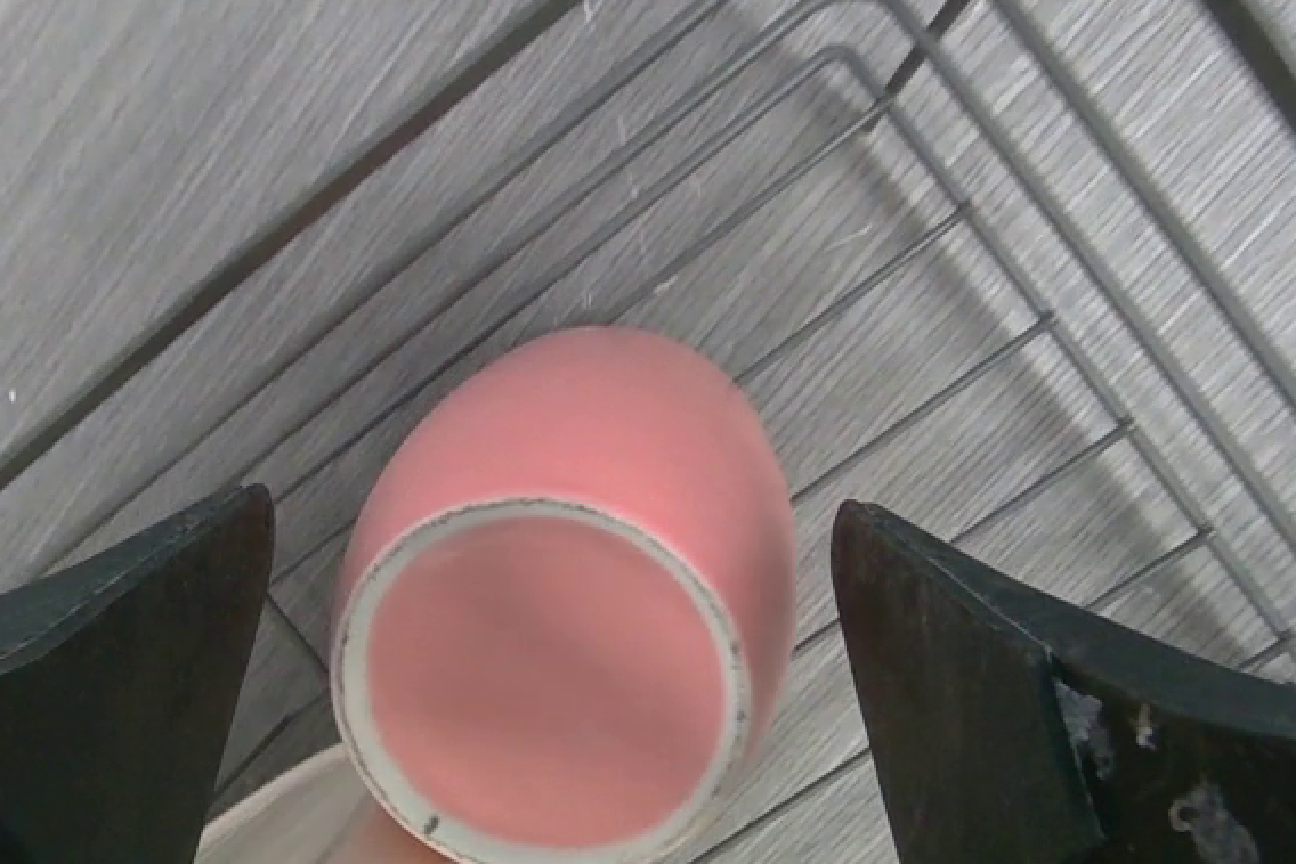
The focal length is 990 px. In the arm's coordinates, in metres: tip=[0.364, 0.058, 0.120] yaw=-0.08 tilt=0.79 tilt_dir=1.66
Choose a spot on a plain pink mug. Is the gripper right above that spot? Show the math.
Plain pink mug: at (562, 634)
Going straight down, the gripper lands at: (544, 522)
Error right in the picture ≈ 0.007 m
Error up in the picture ≈ -0.010 m
Picture right, in the arm's axes = (cos(yaw), sin(yaw)) = (cos(-0.08), sin(-0.08)) = (0.997, -0.080)
Picture up, in the arm's axes = (-sin(yaw), cos(yaw)) = (0.080, 0.997)
Move = error right × picture right + error up × picture up = 0.007 × (0.997, -0.080) + (-0.010) × (0.080, 0.997) = (0.006, -0.011) m
Target = tip + move = (0.364, 0.058) + (0.006, -0.011) = (0.370, 0.047) m
Distance to move = √(0.006² + (-0.011)²) = 0.013 m
Lined up (within 0.02 m)? 0.013 < 0.02, so yes
